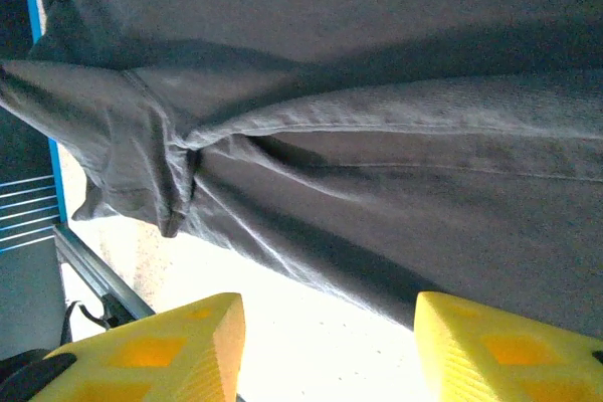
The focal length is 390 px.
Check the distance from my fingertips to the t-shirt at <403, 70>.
Around 12.8 cm.
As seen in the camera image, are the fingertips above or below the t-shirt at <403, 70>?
Below.
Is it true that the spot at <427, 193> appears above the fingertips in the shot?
Yes.
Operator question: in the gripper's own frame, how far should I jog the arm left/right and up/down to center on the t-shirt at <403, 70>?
Right: 3.6 cm; up: 3.0 cm.
